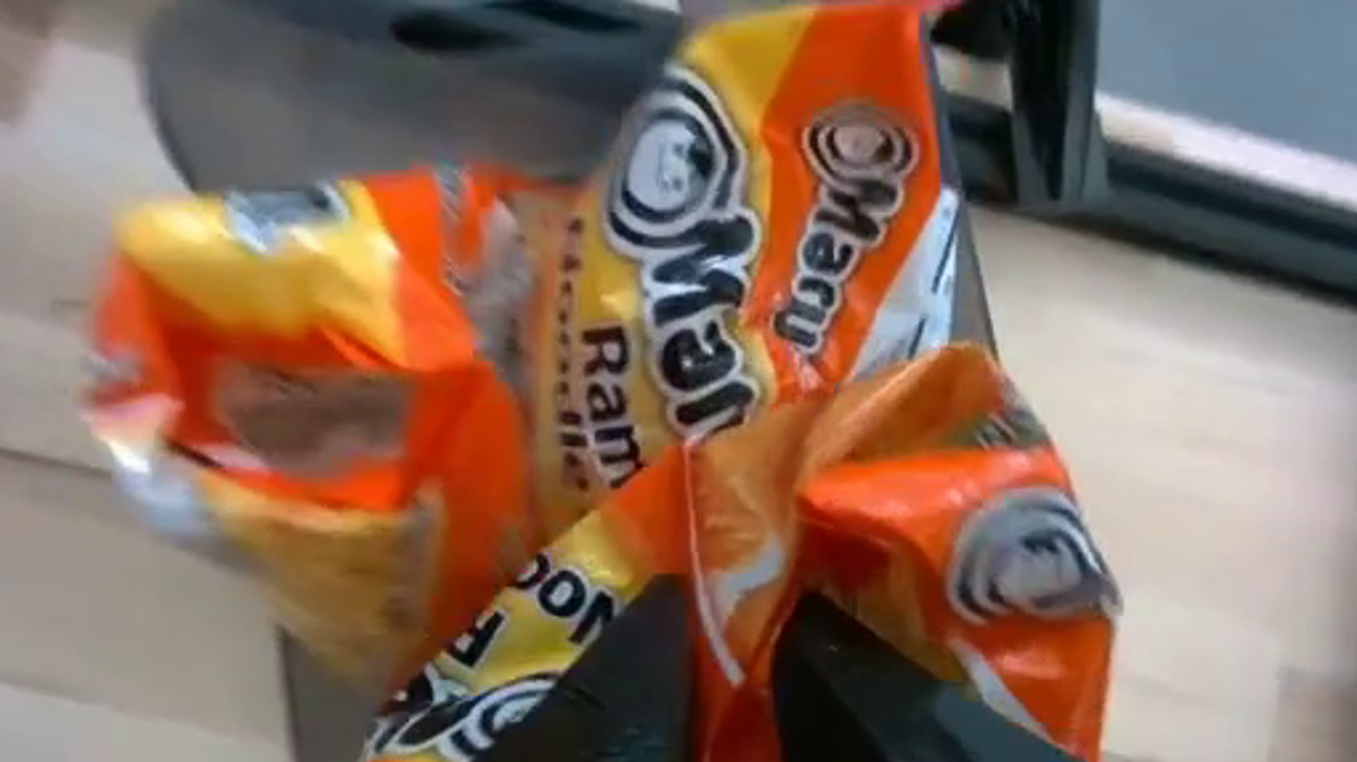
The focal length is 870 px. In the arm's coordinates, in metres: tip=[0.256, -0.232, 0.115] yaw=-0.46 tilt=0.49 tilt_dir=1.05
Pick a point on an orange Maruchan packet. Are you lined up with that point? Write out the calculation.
Orange Maruchan packet: pixel (742, 293)
Going straight down, the gripper lands at: (686, 603)
Offset right in the image: about 0.000 m
Offset up in the image: about 0.042 m
Image right, in the arm's axes = (cos(yaw), sin(yaw)) = (cos(-0.46), sin(-0.46)) = (0.896, -0.444)
Image up, in the arm's axes = (-sin(yaw), cos(yaw)) = (0.444, 0.896)
Move = offset right * image right + offset up * image up = 0.000 * (0.896, -0.444) + 0.042 * (0.444, 0.896) = (0.019, 0.038) m
Target = tip + move = (0.256, -0.232) + (0.019, 0.038) = (0.275, -0.194) m
Length of the move = sqrt(0.019^2 + 0.038^2) = 0.042 m
Lined up (within 0.02 m)? 0.042 >= 0.02, so no
